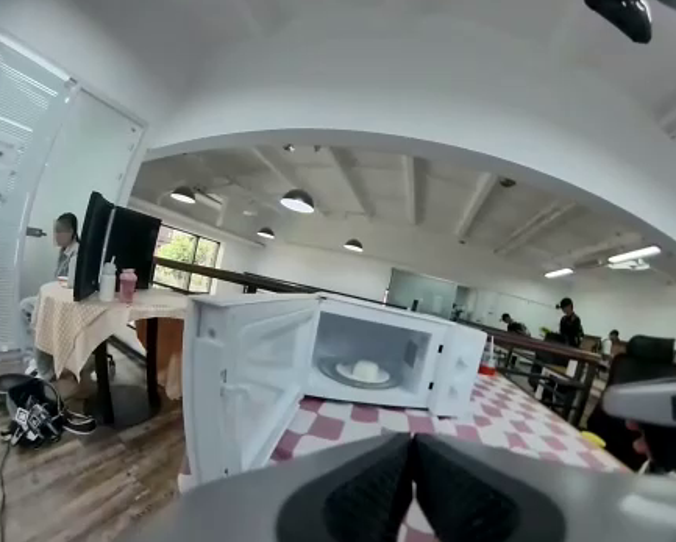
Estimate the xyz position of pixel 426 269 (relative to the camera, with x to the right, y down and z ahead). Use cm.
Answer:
(190.9, -7.4, 489.9)

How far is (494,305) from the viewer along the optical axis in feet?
14.08

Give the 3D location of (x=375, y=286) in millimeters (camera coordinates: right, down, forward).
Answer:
(806, 332, 5136)

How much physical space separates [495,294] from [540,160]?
3.89 m

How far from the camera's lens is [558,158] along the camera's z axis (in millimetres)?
1215

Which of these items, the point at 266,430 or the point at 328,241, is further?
the point at 328,241

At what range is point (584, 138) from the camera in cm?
115.3

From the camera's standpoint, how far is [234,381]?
0.21 metres

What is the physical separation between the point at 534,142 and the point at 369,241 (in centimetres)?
416.1

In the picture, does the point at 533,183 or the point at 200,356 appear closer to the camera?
the point at 200,356

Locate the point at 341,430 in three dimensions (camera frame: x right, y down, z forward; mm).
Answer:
(-9, 327, 426)

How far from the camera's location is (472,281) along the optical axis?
455.2 cm

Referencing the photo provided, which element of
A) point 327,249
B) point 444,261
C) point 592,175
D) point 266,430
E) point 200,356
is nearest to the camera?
point 200,356

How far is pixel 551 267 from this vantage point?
4001mm

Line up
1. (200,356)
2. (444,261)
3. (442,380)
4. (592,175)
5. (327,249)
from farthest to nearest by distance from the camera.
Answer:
(327,249) → (444,261) → (592,175) → (442,380) → (200,356)

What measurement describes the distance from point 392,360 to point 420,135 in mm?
1550

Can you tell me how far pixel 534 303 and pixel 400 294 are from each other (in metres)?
3.11

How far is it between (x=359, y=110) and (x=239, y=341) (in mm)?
2010

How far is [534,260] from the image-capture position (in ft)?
13.74

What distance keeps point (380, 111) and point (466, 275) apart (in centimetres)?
405.0

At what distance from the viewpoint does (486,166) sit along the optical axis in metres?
1.49

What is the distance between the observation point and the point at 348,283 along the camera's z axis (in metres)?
5.31

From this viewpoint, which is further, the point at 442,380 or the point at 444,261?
the point at 444,261
